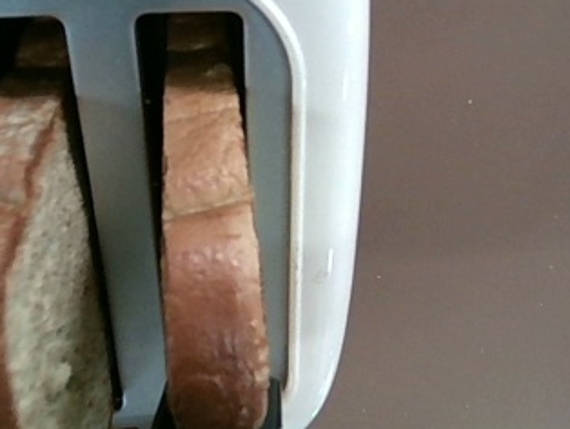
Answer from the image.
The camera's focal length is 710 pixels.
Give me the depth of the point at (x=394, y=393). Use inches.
Around 18.5 in.

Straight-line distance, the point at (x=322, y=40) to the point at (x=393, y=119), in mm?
Around 202 mm.

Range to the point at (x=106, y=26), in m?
Around 0.158 m.

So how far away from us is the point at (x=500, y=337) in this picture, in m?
Around 0.451 m.

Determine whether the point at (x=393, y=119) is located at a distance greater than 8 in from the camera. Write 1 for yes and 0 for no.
1

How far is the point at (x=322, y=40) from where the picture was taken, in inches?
Around 6.3 in.

